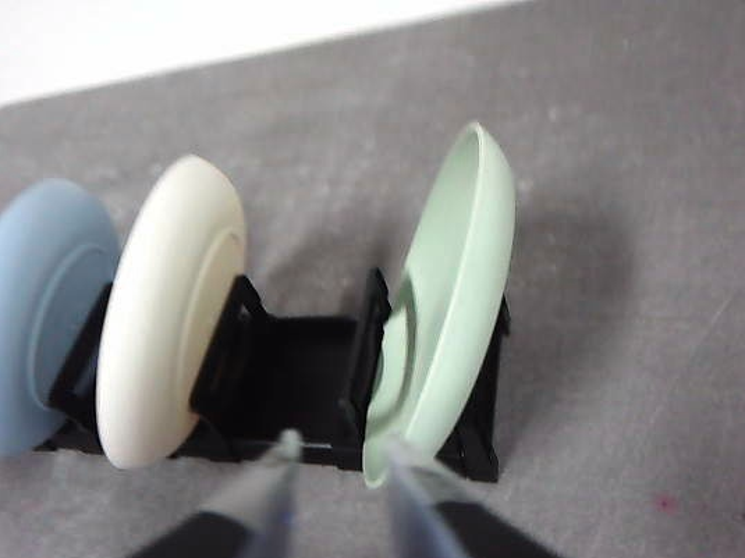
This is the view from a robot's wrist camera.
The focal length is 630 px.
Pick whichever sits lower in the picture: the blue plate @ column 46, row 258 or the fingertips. The fingertips.
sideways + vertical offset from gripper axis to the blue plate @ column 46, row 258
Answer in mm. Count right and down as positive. (-187, 28)
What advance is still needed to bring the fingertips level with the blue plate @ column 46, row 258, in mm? 273
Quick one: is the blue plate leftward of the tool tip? Yes.
